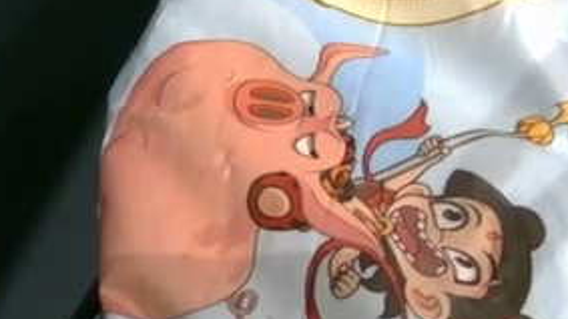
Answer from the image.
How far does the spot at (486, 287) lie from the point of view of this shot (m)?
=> 0.083 meters.
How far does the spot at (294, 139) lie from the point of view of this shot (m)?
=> 0.099 meters.
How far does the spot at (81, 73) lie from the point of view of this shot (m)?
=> 0.264 meters.
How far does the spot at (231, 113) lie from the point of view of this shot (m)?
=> 0.102 meters.
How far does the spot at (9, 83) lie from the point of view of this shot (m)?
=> 0.265 meters.
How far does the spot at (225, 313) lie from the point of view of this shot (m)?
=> 0.083 meters.
